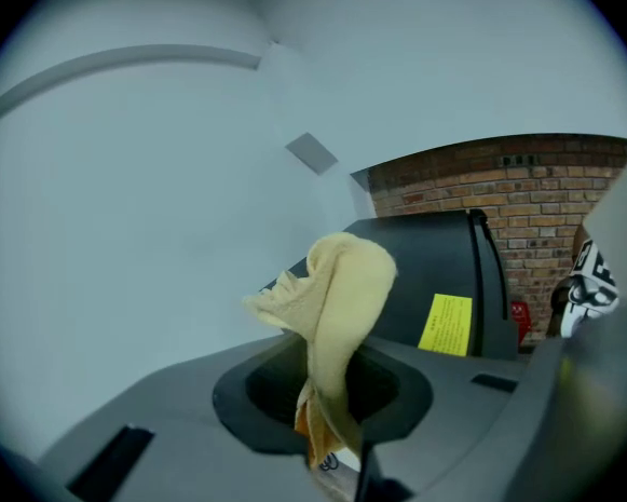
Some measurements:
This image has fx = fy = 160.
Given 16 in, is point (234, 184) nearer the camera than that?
no
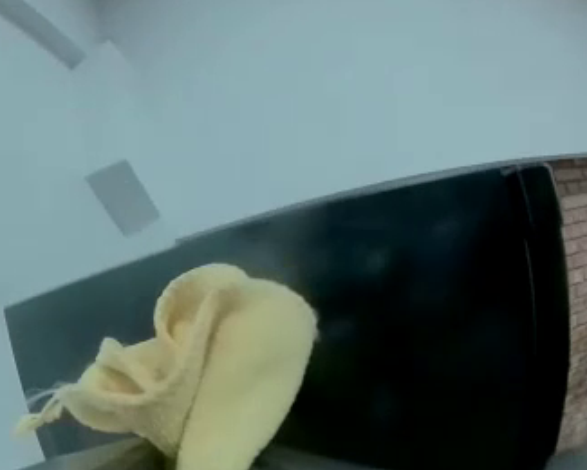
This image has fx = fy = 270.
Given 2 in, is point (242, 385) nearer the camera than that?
no
